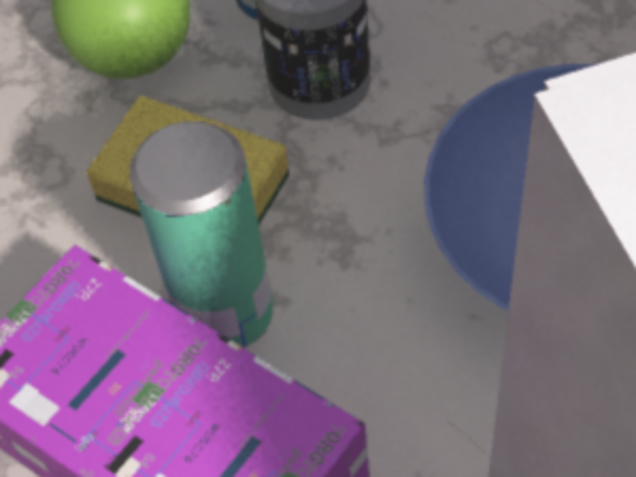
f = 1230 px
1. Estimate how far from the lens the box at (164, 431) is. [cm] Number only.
56.3
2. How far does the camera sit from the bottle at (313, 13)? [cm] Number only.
67.0
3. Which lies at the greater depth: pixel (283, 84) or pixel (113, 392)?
pixel (283, 84)
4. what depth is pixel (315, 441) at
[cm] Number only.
55.4
